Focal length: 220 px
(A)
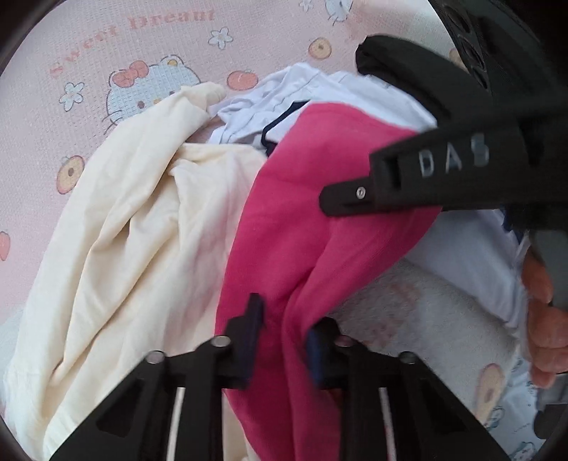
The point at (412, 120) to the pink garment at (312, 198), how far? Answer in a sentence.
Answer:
They're about 0.175 m apart.
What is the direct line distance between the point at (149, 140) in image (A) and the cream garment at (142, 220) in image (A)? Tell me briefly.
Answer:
0.094 m or so.
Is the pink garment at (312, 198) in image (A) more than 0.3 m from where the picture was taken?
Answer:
nope
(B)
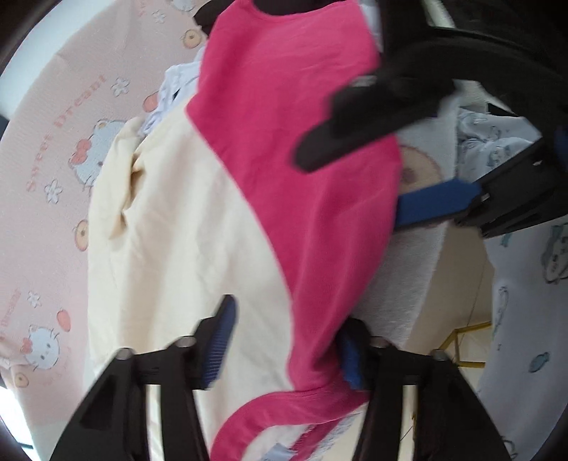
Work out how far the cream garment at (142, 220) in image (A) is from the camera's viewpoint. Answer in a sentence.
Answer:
It's 0.166 m away.
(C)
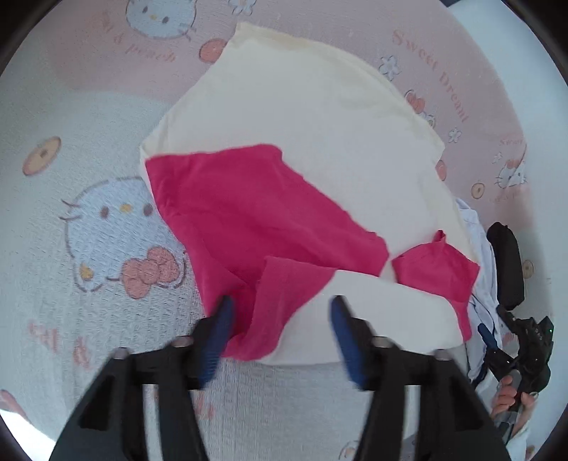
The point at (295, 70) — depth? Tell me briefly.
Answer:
Looks like 0.265 m.
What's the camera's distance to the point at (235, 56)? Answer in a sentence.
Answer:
I'd estimate 0.234 m.
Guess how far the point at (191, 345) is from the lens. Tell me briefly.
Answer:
Somewhere near 0.072 m.
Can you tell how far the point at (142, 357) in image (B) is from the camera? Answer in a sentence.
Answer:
It's about 0.062 m away.
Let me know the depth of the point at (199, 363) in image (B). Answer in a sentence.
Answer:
I'd estimate 0.063 m.
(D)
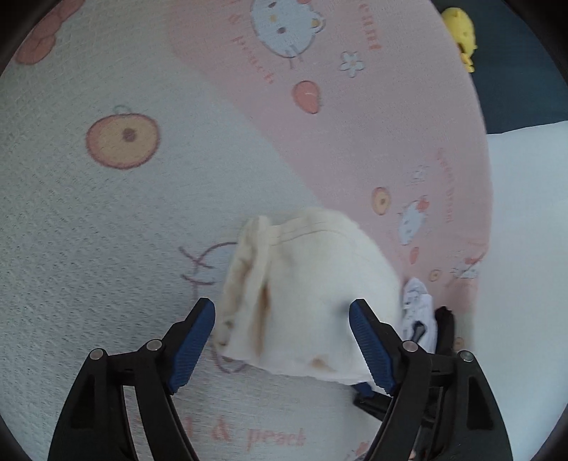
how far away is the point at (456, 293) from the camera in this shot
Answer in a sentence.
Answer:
It's 0.669 m away.
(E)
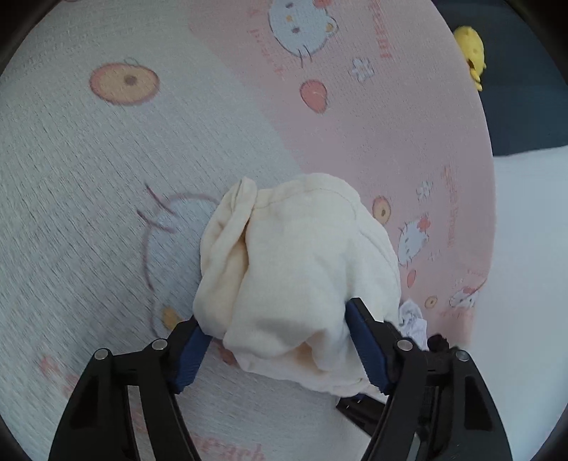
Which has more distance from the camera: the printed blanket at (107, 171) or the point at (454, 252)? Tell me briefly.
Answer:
Probably the point at (454, 252).
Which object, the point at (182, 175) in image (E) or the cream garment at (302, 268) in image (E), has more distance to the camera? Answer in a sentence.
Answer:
The point at (182, 175) in image (E) is the more distant one.
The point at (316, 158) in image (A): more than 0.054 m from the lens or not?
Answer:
yep
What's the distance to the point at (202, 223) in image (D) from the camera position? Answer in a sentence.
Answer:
The depth is 0.158 m.
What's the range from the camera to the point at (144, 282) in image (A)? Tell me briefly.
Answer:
About 0.148 m.
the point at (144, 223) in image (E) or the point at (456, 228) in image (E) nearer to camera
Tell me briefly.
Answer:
The point at (144, 223) in image (E), I think.
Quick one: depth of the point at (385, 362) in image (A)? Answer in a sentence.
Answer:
The point at (385, 362) in image (A) sits about 0.066 m away.
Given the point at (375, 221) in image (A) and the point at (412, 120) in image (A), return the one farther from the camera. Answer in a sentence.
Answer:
The point at (412, 120) in image (A), it's more distant.
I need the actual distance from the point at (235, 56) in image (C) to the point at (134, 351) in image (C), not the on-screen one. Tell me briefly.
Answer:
approx 0.380 m
